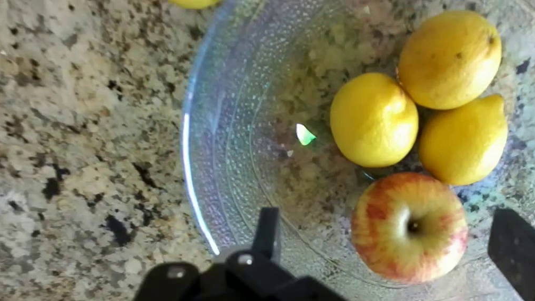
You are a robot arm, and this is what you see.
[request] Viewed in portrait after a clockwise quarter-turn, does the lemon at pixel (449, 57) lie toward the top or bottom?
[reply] bottom
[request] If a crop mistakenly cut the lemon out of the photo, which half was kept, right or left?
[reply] left
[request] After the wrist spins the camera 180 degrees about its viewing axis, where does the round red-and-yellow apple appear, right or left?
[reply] left
